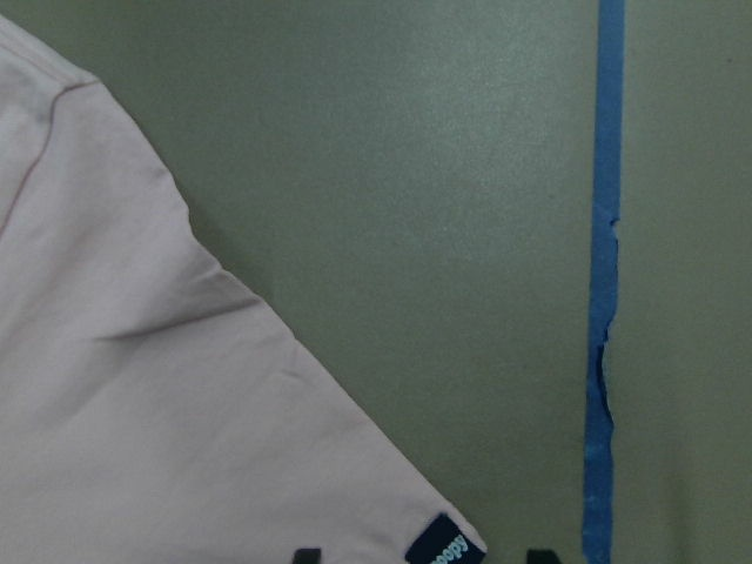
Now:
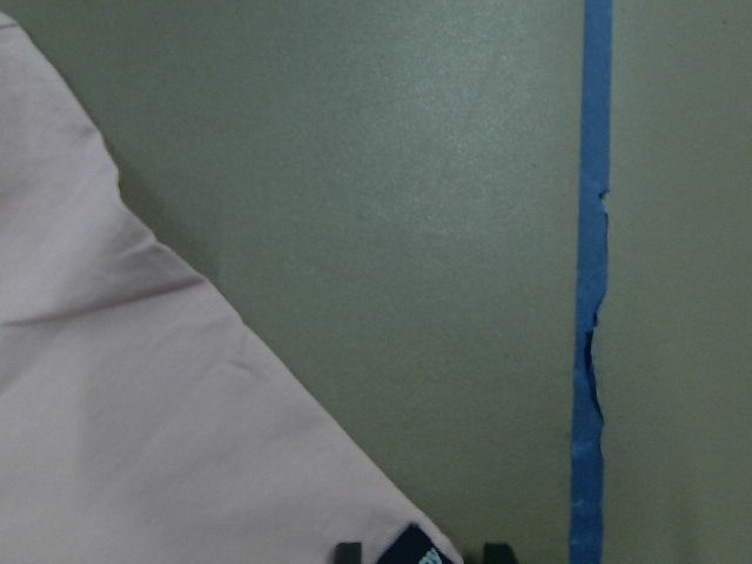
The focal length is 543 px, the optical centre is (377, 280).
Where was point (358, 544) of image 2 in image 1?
[396, 530]
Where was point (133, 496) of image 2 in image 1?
[203, 486]
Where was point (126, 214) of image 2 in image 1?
[196, 246]
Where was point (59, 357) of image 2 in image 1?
[140, 367]
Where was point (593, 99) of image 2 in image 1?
[605, 134]
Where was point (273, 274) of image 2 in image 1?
[319, 295]
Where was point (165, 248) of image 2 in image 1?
[228, 274]
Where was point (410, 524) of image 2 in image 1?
[440, 514]
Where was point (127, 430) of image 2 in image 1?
[198, 430]
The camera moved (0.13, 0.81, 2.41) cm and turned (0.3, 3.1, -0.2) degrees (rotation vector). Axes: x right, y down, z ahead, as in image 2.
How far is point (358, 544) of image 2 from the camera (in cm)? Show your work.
In image 1: (396, 530)
Lens distortion: small
Corrected for the turn = (396, 530) rotated by (-0.3, -3.1, 0.2) degrees = (366, 533)
Disparity in y = 533 - 544 = -11 px
Pixels from centre = 533 - 280 = 253 px
Depth = (focal length * move down - pixels from centre * move ahead) / disparity = (543 * 0.81 - 253 * 2.41) / (-11) = (439.83 - 609.73) / (-11) = -169.9 / (-11) = 15.4 cm
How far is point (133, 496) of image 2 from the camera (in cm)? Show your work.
In image 1: (203, 486)
Lens distortion: small
Corrected for the turn = (203, 486) rotated by (-0.3, -3.1, 0.2) degrees = (169, 493)
Disparity in x = 169 - 133 = 36 px
Pixels from centre = 169 - 377 = -208 px
Depth = (focal length * move right - pixels from centre * move ahead) / disparity = (543 * 0.13 - (-208) * 2.41) / 36 = (70.59 - (-501.28)) / 36 = 571.87 / 36 = 15.9 cm
